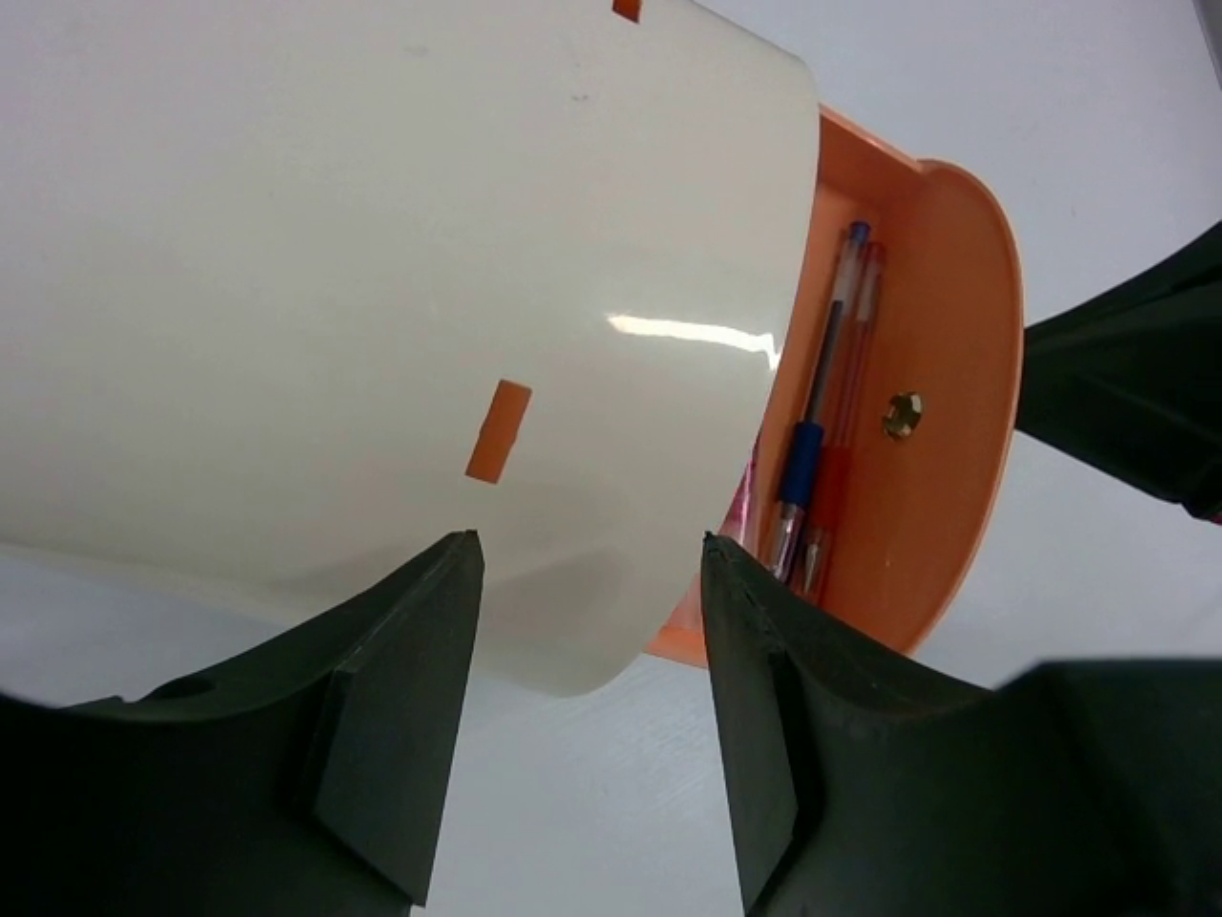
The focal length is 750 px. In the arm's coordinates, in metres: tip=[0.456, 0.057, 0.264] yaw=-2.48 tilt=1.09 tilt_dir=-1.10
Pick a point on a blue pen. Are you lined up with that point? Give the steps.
Blue pen: at (787, 495)
Spot straight below the gripper: (554, 558)
Offset right in the picture ≈ 0.111 m
Offset up in the picture ≈ 0.028 m
Picture right, in the arm's axes = (cos(yaw), sin(yaw)) = (cos(-2.48), sin(-2.48)) = (-0.789, -0.614)
Picture up, in the arm's axes = (-sin(yaw), cos(yaw)) = (0.614, -0.789)
Move = offset right · picture right + offset up · picture up = 0.111 · (-0.789, -0.614) + 0.028 · (0.614, -0.789) = (-0.070, -0.090) m
New position = tip + move = (0.456, 0.057) + (-0.070, -0.090) = (0.386, -0.033) m
Length of the move = √((-0.070)² + (-0.090)²) = 0.114 m
Lined up (within 0.02 m)? 0.114 ≥ 0.02, so no
